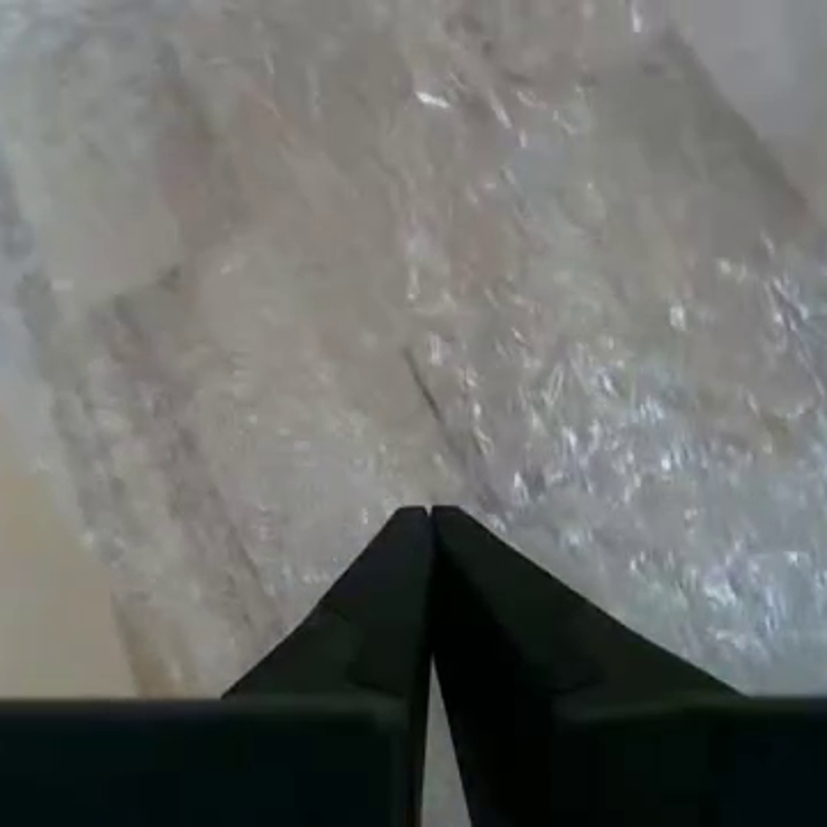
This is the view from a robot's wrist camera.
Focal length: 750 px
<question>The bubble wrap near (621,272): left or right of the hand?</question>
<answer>Right.</answer>
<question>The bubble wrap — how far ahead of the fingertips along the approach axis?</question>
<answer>2.9 centimetres.</answer>
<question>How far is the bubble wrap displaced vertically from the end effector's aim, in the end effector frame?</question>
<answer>Up by 3.5 centimetres.</answer>
